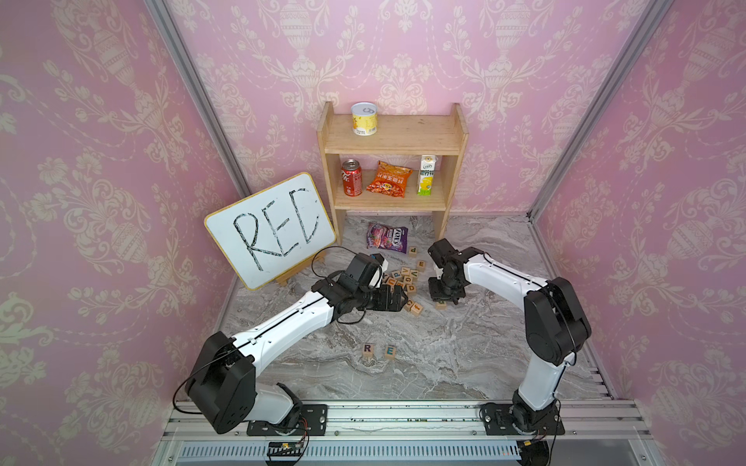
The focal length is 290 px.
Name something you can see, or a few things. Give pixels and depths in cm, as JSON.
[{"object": "block with purple R", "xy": [368, 350], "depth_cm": 84.4}, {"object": "red soda can", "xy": [351, 171], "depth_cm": 91.0}, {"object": "purple candy bag", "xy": [379, 236], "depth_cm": 110.5}, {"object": "orange snack bag", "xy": [392, 180], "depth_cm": 98.2}, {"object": "green white drink carton", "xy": [427, 168], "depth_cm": 91.0}, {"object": "whiteboard with yellow rim", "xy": [267, 233], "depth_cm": 91.5}]
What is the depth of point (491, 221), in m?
1.21
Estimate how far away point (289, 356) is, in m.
0.86
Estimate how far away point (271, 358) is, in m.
0.47
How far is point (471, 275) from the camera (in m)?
0.66
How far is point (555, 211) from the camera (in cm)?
113.0
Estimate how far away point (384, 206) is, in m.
0.96
